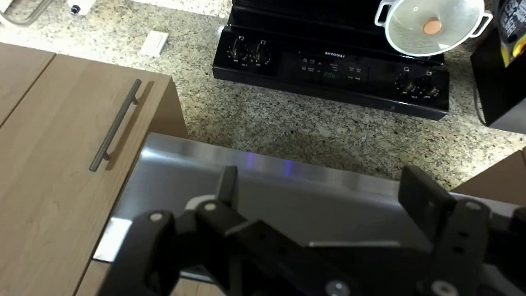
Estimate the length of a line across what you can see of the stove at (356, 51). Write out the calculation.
Real size: about 76.8 cm
Opposite edges: (225, 26), (444, 68)
Size in pixels = sqrt((444 - 225)^2 + (68 - 26)^2) = 223 px
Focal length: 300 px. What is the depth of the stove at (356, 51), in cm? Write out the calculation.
Depth = focal length * real size / size in pixels = 300 * 76.8 / 223 = 103.3 cm
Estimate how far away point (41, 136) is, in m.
0.542
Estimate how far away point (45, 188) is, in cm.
49.8
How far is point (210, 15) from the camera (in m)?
1.188
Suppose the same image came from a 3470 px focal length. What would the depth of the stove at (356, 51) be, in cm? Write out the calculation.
Depth = focal length * real size / size in pixels = 3470 * 76.8 / 223 = 1195.0 cm
